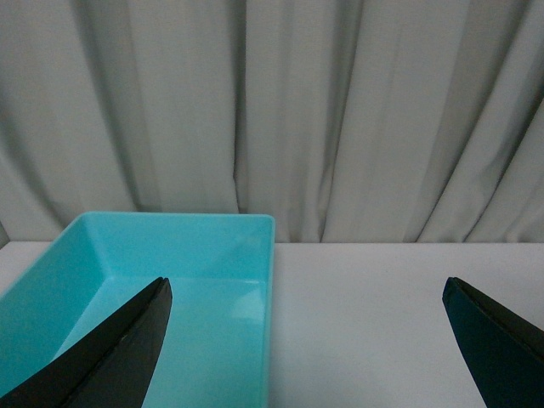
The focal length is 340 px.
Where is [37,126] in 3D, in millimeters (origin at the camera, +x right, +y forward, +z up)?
(-293, 421, 104)

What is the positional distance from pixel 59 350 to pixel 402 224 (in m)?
0.47

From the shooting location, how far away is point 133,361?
78 millimetres

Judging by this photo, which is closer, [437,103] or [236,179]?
[437,103]

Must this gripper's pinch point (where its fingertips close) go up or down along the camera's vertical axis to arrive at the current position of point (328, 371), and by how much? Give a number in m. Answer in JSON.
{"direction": "down", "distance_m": 0.149}

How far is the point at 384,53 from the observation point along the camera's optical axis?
13.98 inches

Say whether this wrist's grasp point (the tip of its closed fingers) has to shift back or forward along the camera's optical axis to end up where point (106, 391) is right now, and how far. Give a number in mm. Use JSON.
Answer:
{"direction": "back", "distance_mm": 33}

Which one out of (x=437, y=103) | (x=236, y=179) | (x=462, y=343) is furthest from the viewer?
(x=236, y=179)

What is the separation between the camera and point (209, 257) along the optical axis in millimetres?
442

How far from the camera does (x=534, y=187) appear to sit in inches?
18.10

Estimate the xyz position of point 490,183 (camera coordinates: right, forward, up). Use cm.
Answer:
(30.3, 46.5, 3.6)

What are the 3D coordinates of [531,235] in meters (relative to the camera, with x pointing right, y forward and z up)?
(0.412, 0.533, -0.041)

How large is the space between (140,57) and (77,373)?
37.5 cm

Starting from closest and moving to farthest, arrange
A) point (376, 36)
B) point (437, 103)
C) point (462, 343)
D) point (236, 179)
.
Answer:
point (462, 343)
point (376, 36)
point (437, 103)
point (236, 179)

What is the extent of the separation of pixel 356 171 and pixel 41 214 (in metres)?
0.46

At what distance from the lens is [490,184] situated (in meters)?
0.47

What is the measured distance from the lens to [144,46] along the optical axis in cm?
35.8

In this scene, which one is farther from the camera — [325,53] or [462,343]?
[325,53]

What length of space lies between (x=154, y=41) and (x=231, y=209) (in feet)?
0.75

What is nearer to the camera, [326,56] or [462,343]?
[462,343]

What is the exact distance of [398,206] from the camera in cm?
48.6

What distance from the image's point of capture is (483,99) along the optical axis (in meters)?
0.40

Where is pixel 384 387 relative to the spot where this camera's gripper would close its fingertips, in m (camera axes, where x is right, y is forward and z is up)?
(0.105, 0.239, -0.159)

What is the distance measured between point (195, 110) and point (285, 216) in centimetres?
20.0

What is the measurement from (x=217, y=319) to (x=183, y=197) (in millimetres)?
174

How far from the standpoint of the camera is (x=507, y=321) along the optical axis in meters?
0.08

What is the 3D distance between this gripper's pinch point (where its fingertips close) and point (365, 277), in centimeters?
39.6
